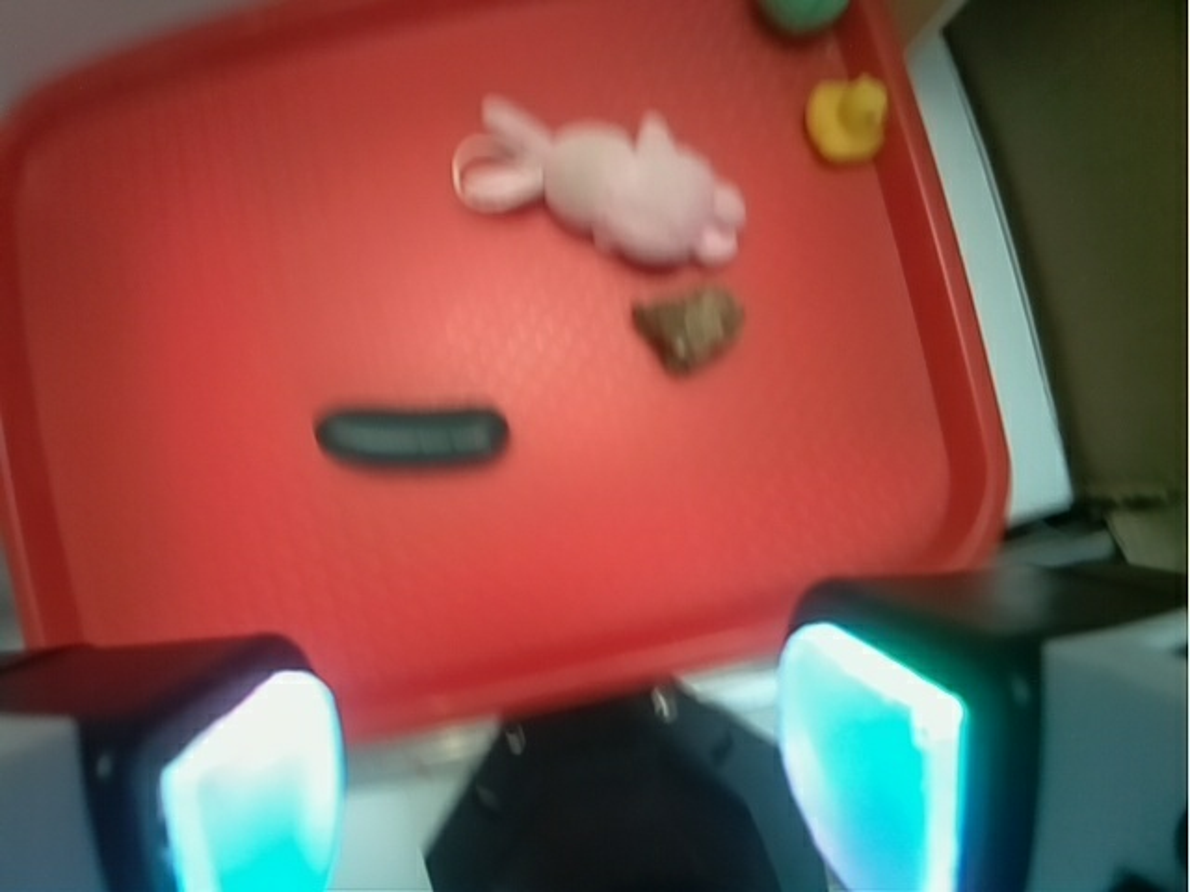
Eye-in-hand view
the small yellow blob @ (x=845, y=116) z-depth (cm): 24.0
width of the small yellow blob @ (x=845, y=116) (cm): 3.1
